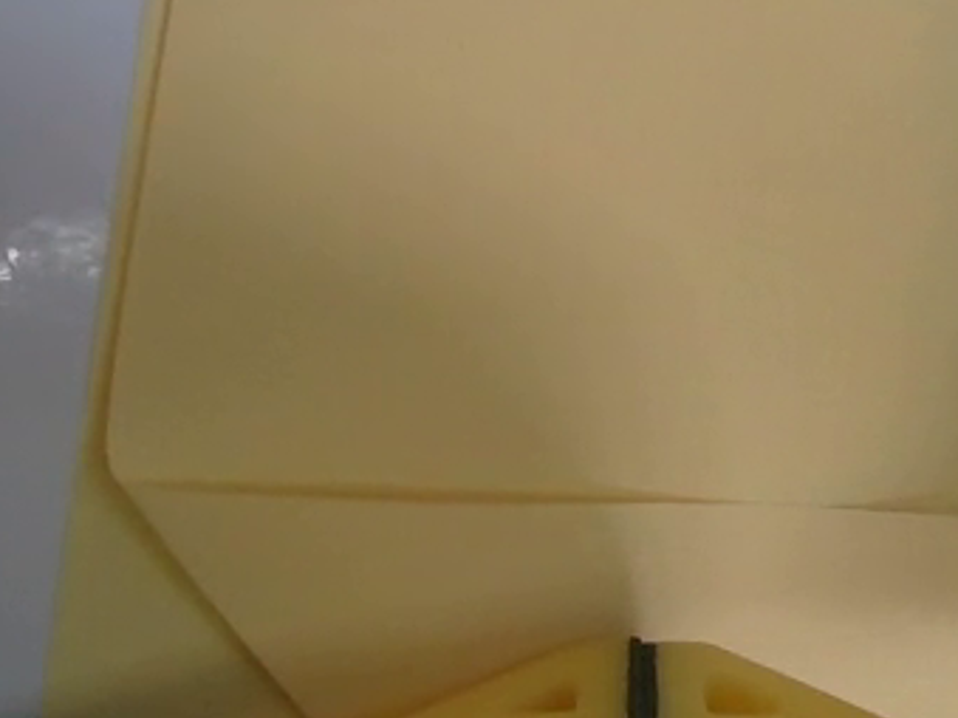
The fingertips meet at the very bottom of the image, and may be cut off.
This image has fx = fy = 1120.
The Euclidean distance from the gripper fingertips to the paper located at x=603, y=29 is 55 mm.
